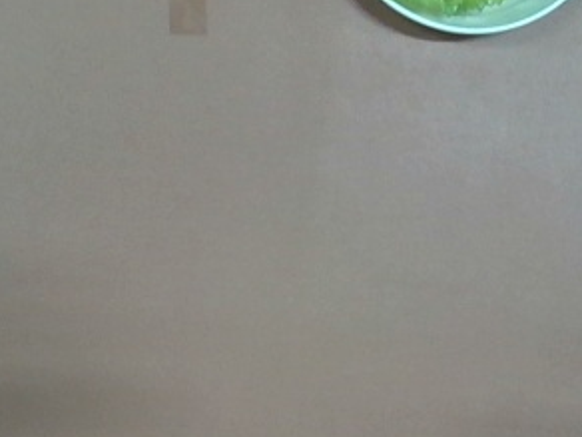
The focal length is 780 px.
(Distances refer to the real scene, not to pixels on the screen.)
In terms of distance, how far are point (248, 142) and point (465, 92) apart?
0.152m

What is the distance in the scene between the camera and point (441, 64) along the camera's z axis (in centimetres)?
53.1

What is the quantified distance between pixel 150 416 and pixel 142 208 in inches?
5.67

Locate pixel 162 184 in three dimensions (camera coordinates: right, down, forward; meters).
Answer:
(-0.085, -0.021, 0.518)

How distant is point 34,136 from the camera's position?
507 mm

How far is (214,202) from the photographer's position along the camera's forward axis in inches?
20.59

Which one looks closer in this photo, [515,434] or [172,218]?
[172,218]

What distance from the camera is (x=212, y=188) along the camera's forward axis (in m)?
0.522

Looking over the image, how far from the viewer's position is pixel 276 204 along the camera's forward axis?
0.527 m

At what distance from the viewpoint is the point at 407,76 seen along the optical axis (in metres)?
0.530

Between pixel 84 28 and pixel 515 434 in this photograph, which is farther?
pixel 515 434

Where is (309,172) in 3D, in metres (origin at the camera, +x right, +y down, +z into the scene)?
(0.013, -0.030, 0.528)

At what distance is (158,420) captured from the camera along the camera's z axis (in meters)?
0.531

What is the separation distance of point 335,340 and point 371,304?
36 mm

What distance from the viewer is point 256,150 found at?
52.3 cm

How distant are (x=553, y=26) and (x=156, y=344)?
34.8 cm

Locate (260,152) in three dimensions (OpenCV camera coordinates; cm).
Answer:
(-2.0, -4.3, 52.4)

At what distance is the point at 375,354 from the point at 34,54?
30.1 centimetres

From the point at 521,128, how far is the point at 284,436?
27.2 cm

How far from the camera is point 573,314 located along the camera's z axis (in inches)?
21.80

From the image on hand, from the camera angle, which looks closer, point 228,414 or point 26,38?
point 26,38
